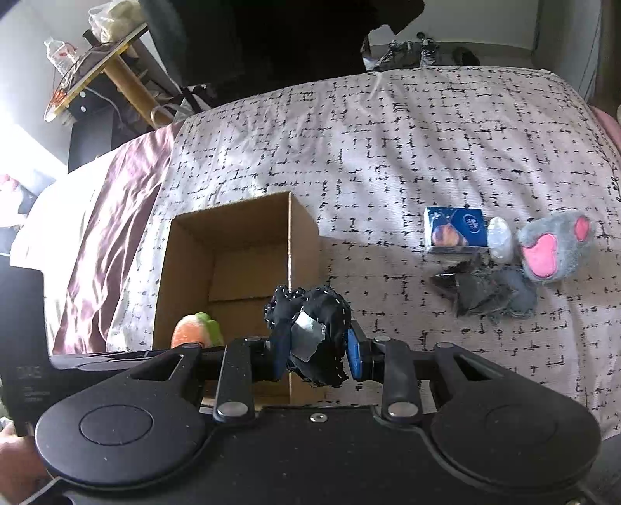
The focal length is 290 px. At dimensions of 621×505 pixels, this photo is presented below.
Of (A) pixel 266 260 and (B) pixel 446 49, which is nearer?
(A) pixel 266 260

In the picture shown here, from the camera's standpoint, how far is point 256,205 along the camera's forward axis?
0.953ft

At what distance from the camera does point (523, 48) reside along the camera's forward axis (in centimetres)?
94.4

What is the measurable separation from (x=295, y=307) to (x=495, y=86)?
50.5cm

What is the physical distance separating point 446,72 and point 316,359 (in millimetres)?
539

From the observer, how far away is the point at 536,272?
9.20 inches

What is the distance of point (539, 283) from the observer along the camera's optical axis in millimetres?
238

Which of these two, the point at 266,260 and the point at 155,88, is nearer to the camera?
the point at 266,260

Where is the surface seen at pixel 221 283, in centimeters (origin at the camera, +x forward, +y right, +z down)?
(35.7, -12.5, 3.4)

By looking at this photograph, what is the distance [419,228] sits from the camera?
0.32m

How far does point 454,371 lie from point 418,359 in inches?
0.59

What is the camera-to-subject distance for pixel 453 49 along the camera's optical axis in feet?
3.45

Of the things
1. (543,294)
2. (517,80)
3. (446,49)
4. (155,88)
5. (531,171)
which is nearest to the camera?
(543,294)

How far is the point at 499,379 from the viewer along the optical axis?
6.1 centimetres

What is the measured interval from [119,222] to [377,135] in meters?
0.54

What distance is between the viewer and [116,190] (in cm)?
57.2

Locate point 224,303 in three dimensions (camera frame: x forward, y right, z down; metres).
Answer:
(0.346, -0.117, 0.058)

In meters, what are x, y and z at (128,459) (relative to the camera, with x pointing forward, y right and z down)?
(0.034, -0.034, 0.037)

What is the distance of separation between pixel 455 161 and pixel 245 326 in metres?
0.35

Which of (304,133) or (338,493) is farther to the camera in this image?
(304,133)

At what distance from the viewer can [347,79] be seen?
46.9 cm

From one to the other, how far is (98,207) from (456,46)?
1628mm

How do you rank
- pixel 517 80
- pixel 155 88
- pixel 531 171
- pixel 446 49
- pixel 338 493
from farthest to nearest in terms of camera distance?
1. pixel 155 88
2. pixel 446 49
3. pixel 517 80
4. pixel 531 171
5. pixel 338 493
